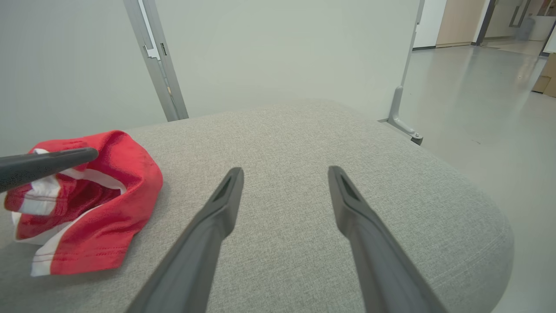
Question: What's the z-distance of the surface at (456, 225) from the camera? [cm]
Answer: 23.6 centimetres.

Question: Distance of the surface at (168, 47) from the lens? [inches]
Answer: 26.1 inches.

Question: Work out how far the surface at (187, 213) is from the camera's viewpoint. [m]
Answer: 0.246 metres.

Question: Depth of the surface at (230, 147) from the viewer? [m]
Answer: 0.359 metres.

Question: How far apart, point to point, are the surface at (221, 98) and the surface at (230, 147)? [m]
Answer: 0.497 metres.

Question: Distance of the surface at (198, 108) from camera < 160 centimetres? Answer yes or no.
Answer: Yes.

